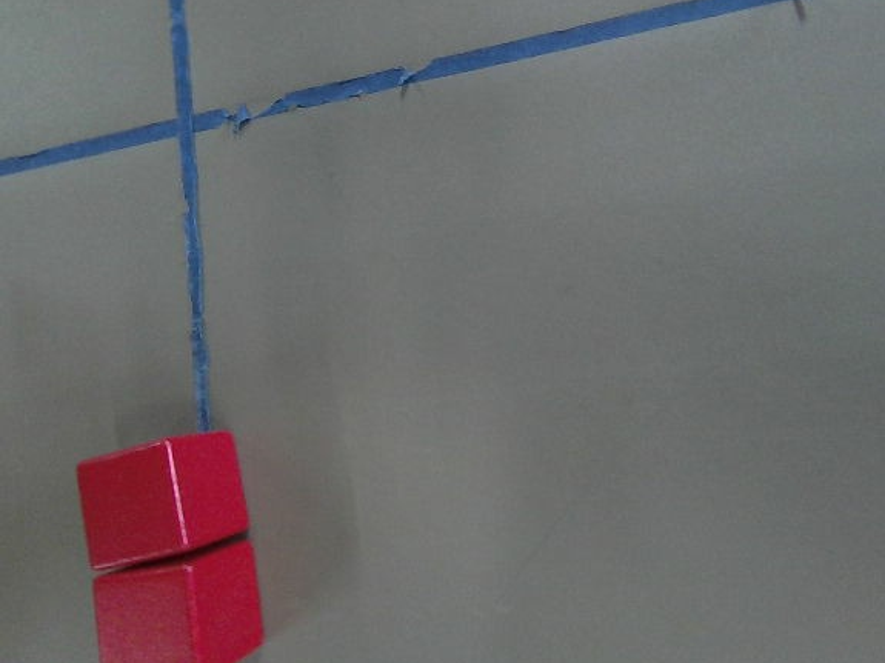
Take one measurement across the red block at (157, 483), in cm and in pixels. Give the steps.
Physical size ≈ 5.0 cm
Edge pixels: (150, 443), (172, 556)
Size in the image = √((172 - 150)² + (556 - 443)²) = 115 px
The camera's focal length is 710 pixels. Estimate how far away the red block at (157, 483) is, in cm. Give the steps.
Distance from the camera = focal length × physical size / size in the image = 710 × 5.0 / 115 = 30.9 cm
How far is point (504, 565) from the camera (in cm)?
32.4
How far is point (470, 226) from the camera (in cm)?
34.3
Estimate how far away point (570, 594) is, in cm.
31.6
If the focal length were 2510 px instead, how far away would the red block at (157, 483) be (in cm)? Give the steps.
Distance from the camera = focal length × physical size / size in the image = 2510 × 5.0 / 115 = 109.1 cm
